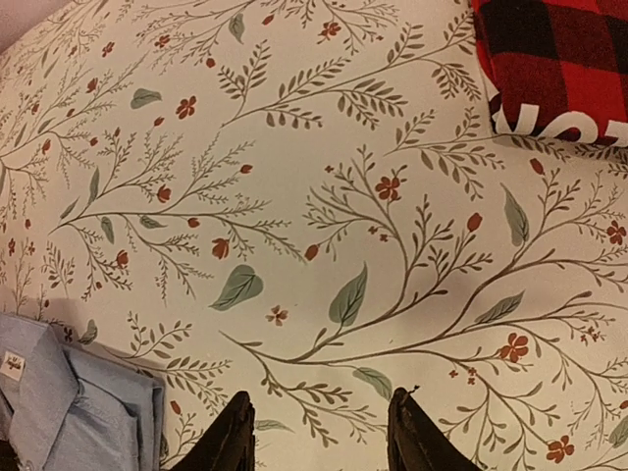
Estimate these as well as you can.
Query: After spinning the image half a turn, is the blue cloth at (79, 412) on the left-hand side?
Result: No
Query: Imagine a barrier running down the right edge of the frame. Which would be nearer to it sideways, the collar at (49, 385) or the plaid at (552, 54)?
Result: The plaid
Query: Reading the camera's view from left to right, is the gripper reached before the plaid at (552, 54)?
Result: Yes
